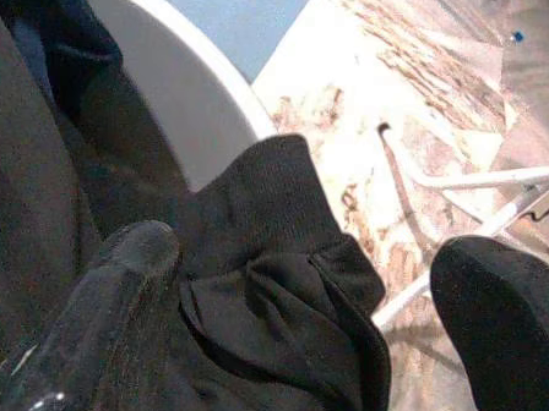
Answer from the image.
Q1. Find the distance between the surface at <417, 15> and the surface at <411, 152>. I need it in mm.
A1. 402 mm

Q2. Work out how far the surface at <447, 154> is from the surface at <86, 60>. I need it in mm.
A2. 977 mm

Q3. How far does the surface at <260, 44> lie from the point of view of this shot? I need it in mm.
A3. 338 mm

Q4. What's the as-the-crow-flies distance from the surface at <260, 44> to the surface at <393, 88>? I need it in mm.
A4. 820 mm

